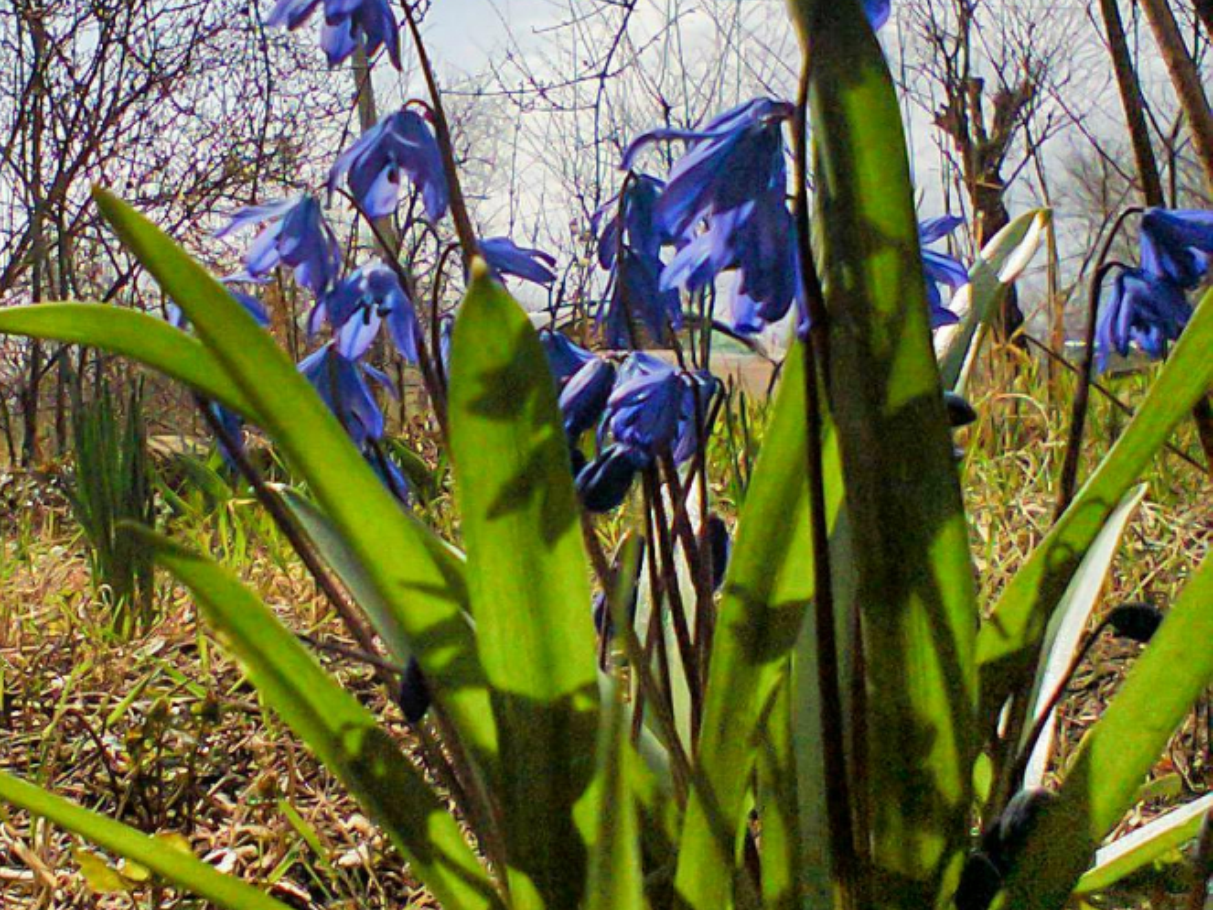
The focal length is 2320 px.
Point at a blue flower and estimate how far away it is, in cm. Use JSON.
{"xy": [730, 209], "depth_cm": 26.5}
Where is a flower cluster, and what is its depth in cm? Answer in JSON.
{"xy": [626, 233], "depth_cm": 29.5}
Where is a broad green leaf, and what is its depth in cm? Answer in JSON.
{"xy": [886, 462], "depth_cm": 25.6}
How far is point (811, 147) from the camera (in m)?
0.253
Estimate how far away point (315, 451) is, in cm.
26.6
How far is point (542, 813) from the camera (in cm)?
26.7
